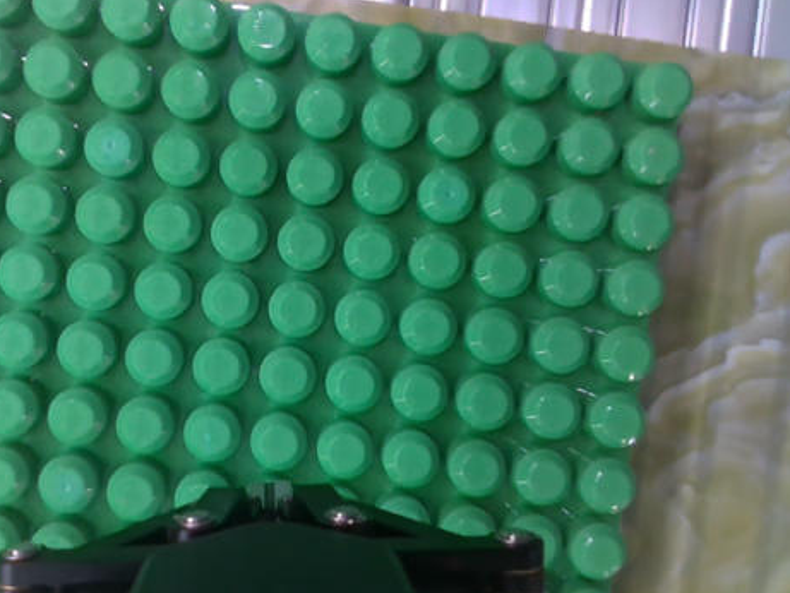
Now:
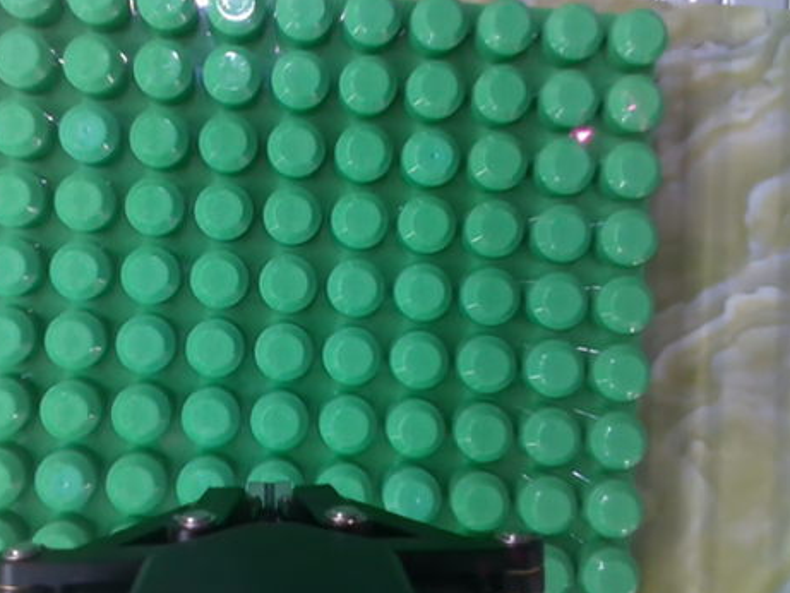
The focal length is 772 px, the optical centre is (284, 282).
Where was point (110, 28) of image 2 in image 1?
[141, 44]
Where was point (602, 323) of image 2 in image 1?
[602, 369]
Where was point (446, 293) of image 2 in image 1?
[451, 329]
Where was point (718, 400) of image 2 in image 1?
[712, 446]
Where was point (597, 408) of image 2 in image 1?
[590, 452]
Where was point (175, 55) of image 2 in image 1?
[202, 76]
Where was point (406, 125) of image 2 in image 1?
[425, 161]
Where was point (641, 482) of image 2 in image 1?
[628, 523]
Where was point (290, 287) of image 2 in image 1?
[298, 312]
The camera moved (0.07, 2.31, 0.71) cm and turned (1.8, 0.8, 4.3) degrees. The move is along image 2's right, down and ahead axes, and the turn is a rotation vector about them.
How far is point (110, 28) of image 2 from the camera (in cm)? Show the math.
Same point in image 1: (141, 44)
Lens distortion: small
With the camera's turn undone = (141, 44) rotated by (-1.8, -0.8, -4.3) degrees = (115, 81)
Shift in y = 81 - 28 = 53 px
Pixels from centre = 81 - 282 = -201 px
Depth = (focal length * move down - pixels from centre * move ahead) / shift = (772 * 2.31 - (-201) * 0.71) / 53 = (1783.32 - (-142.71)) / 53 = 1926.03 / 53 = 36.3 cm
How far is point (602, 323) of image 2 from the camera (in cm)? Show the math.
Same point in image 1: (602, 369)
Lens distortion: small
With the camera's turn undone = (602, 369) rotated by (-1.8, -0.8, -4.3) degrees = (597, 369)
Shift in y = 369 - 323 = 46 px
Pixels from centre = 369 - 282 = 87 px
Depth = (focal length * move down - pixels from centre * move ahead) / shift = (772 * 2.31 - 87 * 0.71) / 46 = (1783.32 - 61.77) / 46 = 1721.55 / 46 = 37.4 cm
